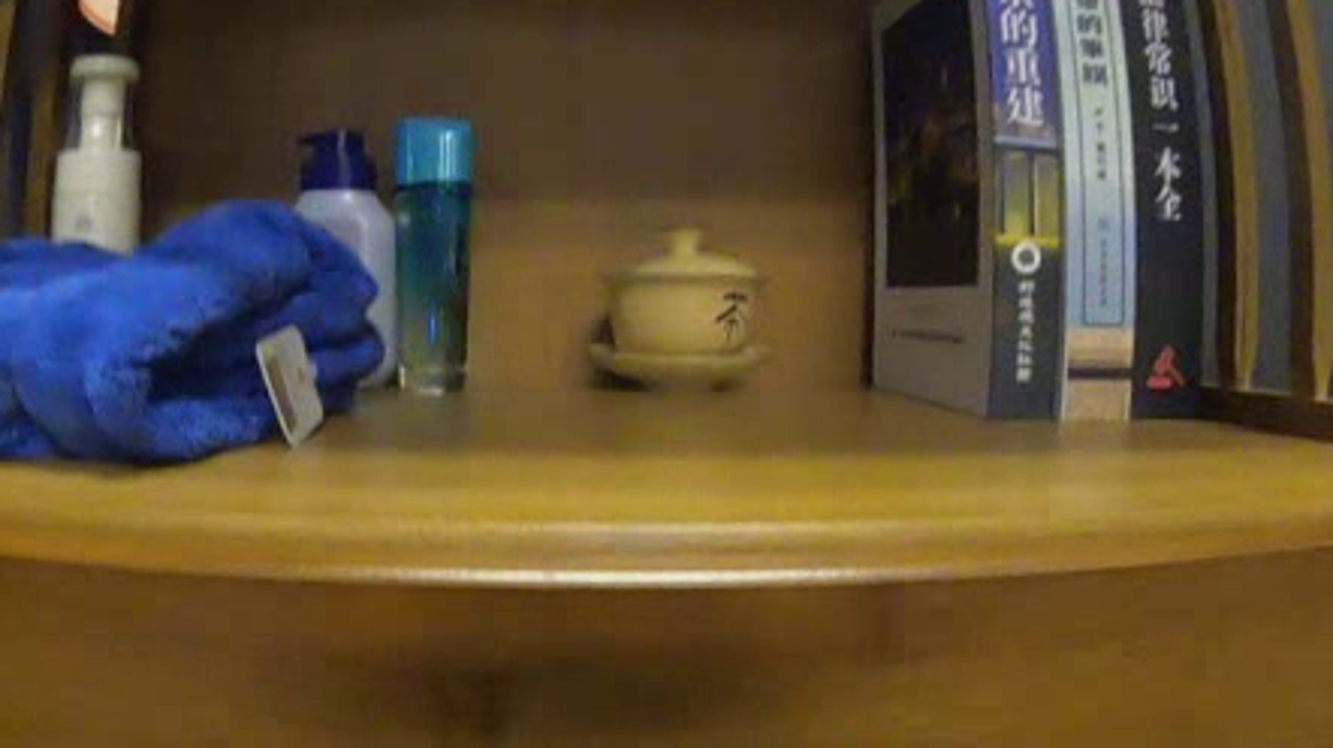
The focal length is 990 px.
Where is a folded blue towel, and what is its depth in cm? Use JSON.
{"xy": [70, 339], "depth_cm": 22.6}
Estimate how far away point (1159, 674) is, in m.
0.20
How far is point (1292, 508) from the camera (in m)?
0.21
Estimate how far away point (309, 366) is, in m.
0.34
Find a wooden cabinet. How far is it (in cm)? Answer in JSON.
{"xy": [568, 701], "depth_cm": 19.2}
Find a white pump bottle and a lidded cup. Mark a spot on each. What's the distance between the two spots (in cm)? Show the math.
White pump bottle: pixel (98, 158), depth: about 44.8 cm
Lidded cup: pixel (683, 309), depth: about 47.9 cm
Offset in the image plane: about 31.2 cm
Depth offset = 47.9 - 44.8 = 3.1 cm
Straight-line distance = sqrt(offset in the image plane^2 + depth offset^2) = sqrt(31.2^2 + 3.1^2) = 31.4 cm
